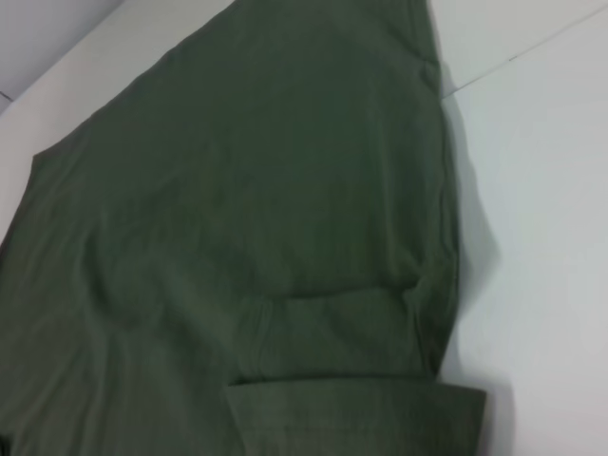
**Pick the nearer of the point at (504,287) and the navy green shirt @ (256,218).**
point at (504,287)

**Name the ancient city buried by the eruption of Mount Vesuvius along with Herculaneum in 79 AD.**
Pompeii

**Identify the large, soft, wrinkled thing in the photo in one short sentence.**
It is a dark green piece of fabric, apparently a garment such as a shirt.

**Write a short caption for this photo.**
Dark green garment on a white surface

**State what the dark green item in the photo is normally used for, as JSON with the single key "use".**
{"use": "wearing as clothing"}

